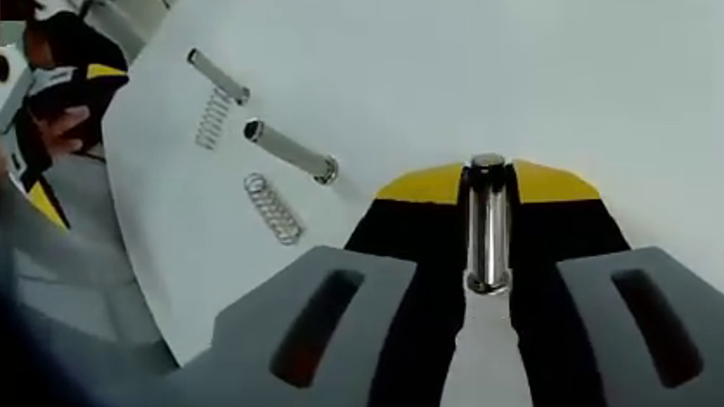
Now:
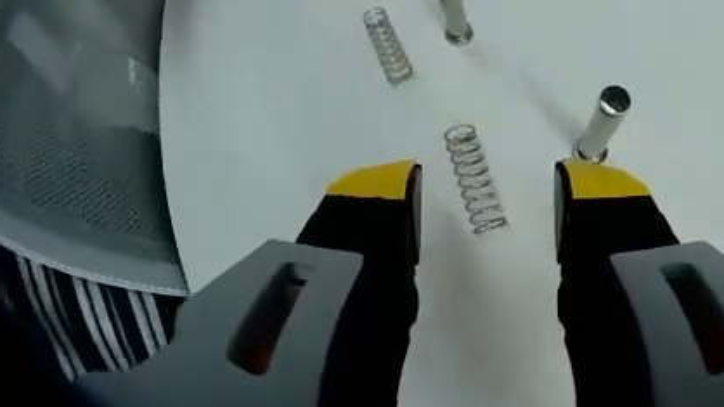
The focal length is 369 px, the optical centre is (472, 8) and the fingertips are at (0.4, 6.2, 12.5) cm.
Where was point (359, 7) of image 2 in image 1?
[241, 178]
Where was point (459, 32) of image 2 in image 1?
[322, 173]
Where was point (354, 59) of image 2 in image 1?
[250, 231]
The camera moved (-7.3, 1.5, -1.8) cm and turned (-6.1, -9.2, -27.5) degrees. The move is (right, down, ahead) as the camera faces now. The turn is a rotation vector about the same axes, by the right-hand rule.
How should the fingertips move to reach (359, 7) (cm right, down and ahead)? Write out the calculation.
Match in image 1: (241, 178)
Lens distortion: too large to triangulate
Estimated depth ≈ 24.3 cm
Right of the camera ≈ -7.7 cm
Down from the camera ≈ 0.0 cm
From the fingertips = (right, down, depth) − fingertips = (-7.7, 0.0, 24.3) − (0.4, 6.2, 12.5) = (-8.1, -6.2, 11.8) cm
Between the fingers? no
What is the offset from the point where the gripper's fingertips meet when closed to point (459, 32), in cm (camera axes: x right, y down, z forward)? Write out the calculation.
Match in image 1: (322, 173)
Lens distortion: too large to triangulate
Estimated depth ≈ 20.8 cm
Right of the camera = (x − centre x) × depth / focal length = (459 − 472) × 20.8 / 369 = -0.7 cm
Down from the camera = (y − centre y) × depth / focal length = (32 − 8) × 20.8 / 369 = 1.4 cm
From the fingertips = (right, down, depth) − fingertips = (-0.7, 1.4, 20.8) − (0.4, 6.2, 12.5) = (-1.1, -4.8, 8.3) cm
Between the fingers? no
